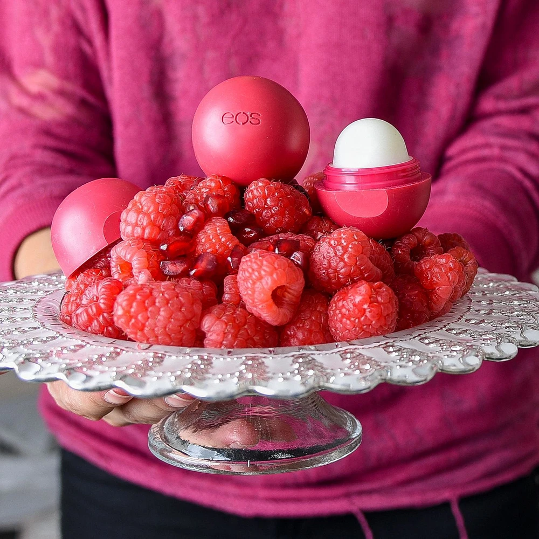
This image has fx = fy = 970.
Figure out the length of the pile of raspberry at (257, 270). Answer in inches. Roughly is fine. Return JSON.
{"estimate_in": 5}
Could you tell me whether the pink lip balm sphere at (250, 130) would fit into a gap 1 in wide? Return JSON.
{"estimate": false}
width check, the raspberry at (159, 313) vs 1.6 in: is it wider
Return JSON.
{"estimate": false}
What depth does the camera see the pink eos lip balm container at (374, 181) at in inches? Roughly is fine. Return JSON.
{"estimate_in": 13}
